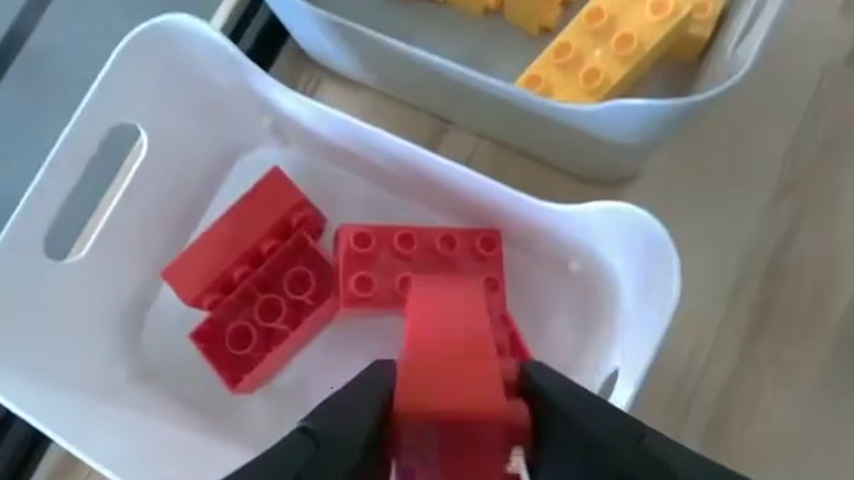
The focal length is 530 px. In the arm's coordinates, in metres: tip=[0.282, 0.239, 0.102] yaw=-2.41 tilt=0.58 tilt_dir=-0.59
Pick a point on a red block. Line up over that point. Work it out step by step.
Red block: pixel (451, 397)
Going straight down, the gripper lands at: (464, 387)
Error right in the image ≈ 0.000 m
Error up in the image ≈ -0.003 m
Image right, in the arm's axes = (cos(yaw), sin(yaw)) = (cos(-2.41), sin(-2.41)) = (-0.744, -0.668)
Image up, in the arm's axes = (-sin(yaw), cos(yaw)) = (0.668, -0.744)
Move = error right · image right + error up · image up = 0.000 · (-0.744, -0.668) + (-0.003) · (0.668, -0.744) = (-0.002, 0.002) m
Target = tip + move = (0.282, 0.239) + (-0.002, 0.002) = (0.280, 0.241) m
Distance to move = √((-0.002)² + 0.002²) = 0.003 m
Lined up to begin with (within 0.02 m)? 0.003 < 0.02, so yes
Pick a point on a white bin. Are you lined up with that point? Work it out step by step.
White bin: pixel (84, 257)
Going straight down, the gripper lands at: (464, 387)
Error right in the image ≈ -0.156 m
Error up in the image ≈ 0.057 m
Image right, in the arm's axes = (cos(yaw), sin(yaw)) = (cos(-2.41), sin(-2.41)) = (-0.744, -0.668)
Image up, in the arm's axes = (-sin(yaw), cos(yaw)) = (0.668, -0.744)
Move = error right · image right + error up · image up = -0.156 · (-0.744, -0.668) + 0.057 · (0.668, -0.744) = (0.154, 0.062) m
Target = tip + move = (0.282, 0.239) + (0.154, 0.062) = (0.436, 0.301) m
Distance to move = √(0.154² + 0.062²) = 0.166 m
Lined up (within 0.02 m)? 0.166 ≥ 0.02, so no
